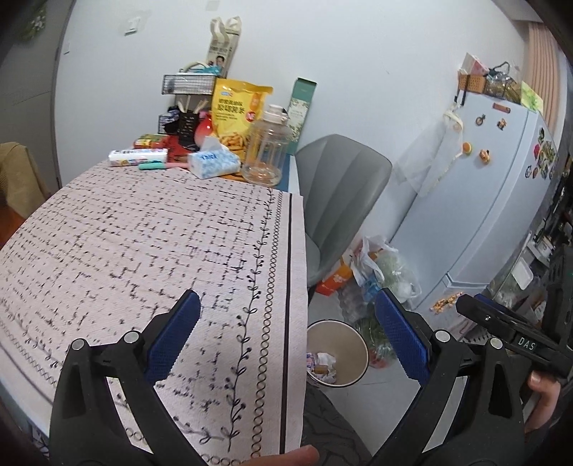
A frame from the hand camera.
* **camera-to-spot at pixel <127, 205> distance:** 399mm
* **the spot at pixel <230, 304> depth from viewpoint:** 300mm
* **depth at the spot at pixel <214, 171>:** 578mm
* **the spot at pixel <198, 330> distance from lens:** 251mm
